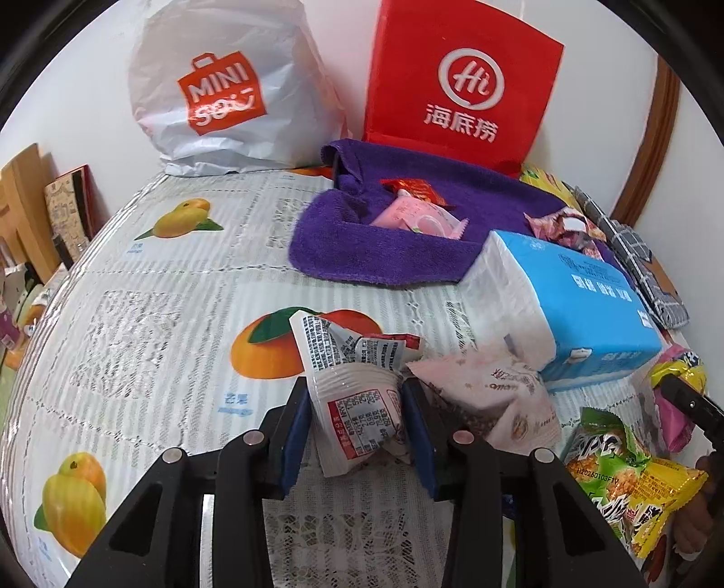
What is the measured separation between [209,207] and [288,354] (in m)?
0.179

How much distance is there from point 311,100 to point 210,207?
0.510ft

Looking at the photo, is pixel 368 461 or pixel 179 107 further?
pixel 179 107

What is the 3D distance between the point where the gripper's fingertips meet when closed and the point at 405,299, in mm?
70

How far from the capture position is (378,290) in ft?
0.582

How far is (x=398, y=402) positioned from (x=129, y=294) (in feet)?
0.611

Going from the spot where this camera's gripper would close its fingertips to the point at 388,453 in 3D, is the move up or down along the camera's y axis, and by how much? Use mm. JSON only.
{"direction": "down", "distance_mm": 27}

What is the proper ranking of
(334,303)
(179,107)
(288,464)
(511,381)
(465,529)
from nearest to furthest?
(465,529), (288,464), (511,381), (334,303), (179,107)

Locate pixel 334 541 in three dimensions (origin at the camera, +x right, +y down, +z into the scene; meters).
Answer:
(-0.009, 0.091, 0.084)

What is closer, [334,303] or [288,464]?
[288,464]

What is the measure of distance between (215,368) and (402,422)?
9.5 cm

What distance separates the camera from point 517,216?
0.974 ft

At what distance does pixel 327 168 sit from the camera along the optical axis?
304 millimetres

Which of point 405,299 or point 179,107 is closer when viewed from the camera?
point 405,299

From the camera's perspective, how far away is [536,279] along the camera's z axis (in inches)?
4.54

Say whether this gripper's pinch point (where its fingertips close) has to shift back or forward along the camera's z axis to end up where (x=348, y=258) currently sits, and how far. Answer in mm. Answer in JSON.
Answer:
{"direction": "forward", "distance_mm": 32}

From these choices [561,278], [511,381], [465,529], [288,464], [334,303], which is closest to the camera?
[465,529]

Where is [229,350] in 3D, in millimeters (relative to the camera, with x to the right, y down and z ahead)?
(-67, 19, 135)

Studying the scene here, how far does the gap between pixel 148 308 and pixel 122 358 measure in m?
0.038

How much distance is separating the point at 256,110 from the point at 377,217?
180 millimetres

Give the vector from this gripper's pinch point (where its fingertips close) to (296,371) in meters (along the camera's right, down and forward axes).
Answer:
(-0.030, -0.006, 0.003)

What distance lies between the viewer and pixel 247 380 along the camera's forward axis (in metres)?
0.126

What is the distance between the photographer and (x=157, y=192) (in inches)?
9.48

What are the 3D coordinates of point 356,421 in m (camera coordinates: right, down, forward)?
(0.000, 0.038, 0.093)

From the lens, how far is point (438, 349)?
0.503 ft

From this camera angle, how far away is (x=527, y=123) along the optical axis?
24.9cm

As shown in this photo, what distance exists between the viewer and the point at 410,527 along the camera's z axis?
0.090m
